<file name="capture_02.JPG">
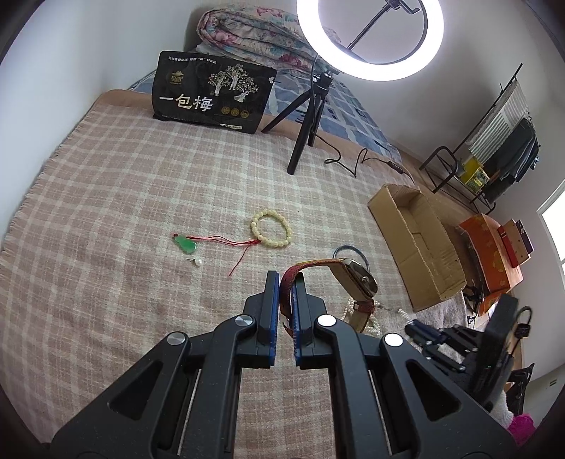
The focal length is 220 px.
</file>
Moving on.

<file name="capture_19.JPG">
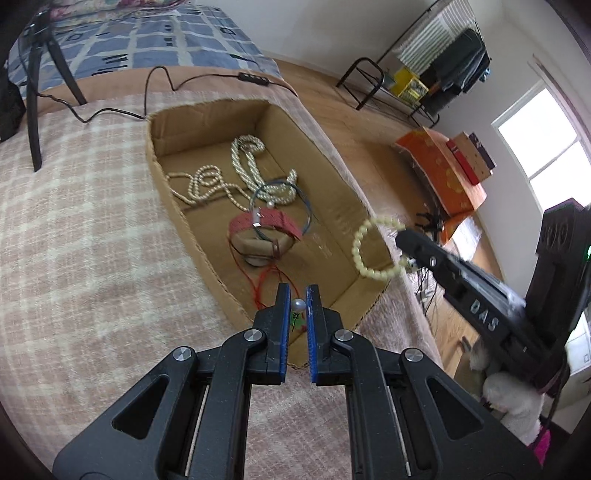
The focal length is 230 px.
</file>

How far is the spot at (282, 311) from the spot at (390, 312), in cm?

24.4

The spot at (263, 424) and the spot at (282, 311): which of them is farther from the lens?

spot at (263, 424)

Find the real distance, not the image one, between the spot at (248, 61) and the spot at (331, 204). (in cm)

49.2

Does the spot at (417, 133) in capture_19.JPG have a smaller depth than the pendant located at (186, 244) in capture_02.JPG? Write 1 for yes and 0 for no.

0

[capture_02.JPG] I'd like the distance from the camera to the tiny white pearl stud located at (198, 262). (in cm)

24.0

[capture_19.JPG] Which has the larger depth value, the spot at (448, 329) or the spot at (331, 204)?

spot at (448, 329)

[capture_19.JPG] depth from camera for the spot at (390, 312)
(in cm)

28.0

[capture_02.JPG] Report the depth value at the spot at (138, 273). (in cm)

20.4

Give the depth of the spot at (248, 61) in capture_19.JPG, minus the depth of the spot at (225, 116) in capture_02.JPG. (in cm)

7.8

